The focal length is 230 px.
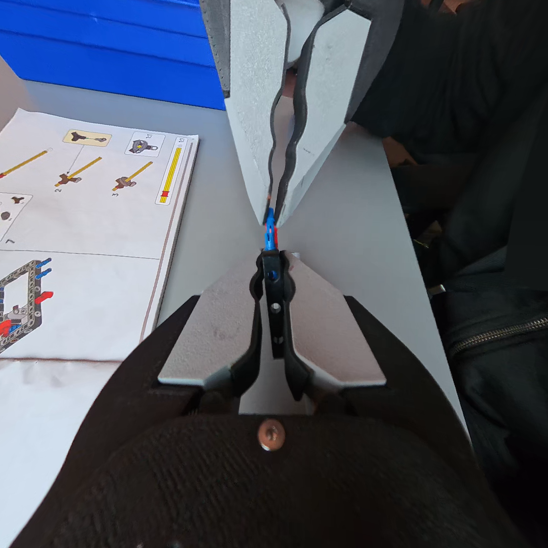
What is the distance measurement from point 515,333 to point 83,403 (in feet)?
1.073

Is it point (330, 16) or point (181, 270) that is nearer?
point (330, 16)

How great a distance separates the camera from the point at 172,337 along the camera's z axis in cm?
7.7

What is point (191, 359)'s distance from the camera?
0.229 feet

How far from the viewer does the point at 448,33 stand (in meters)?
0.253

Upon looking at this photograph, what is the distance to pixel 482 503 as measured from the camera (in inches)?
1.72

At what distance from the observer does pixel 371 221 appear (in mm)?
264

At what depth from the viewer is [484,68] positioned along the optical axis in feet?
0.839

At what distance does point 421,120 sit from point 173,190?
12.72 inches

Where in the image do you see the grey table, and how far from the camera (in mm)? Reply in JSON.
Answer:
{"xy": [341, 222], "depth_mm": 257}

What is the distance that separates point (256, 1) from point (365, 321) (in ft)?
0.452

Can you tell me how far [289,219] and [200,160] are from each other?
131mm

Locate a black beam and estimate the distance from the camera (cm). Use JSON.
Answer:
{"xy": [275, 308], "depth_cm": 11.2}

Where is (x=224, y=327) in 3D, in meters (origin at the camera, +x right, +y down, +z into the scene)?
(-0.018, 0.019, 0.081)

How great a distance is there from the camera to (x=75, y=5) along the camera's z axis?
0.232 m

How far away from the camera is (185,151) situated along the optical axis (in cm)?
27.1

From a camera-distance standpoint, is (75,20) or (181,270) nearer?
(181,270)

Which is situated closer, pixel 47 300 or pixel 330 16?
pixel 330 16

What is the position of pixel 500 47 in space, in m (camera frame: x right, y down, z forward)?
(0.236, -0.237, 0.240)
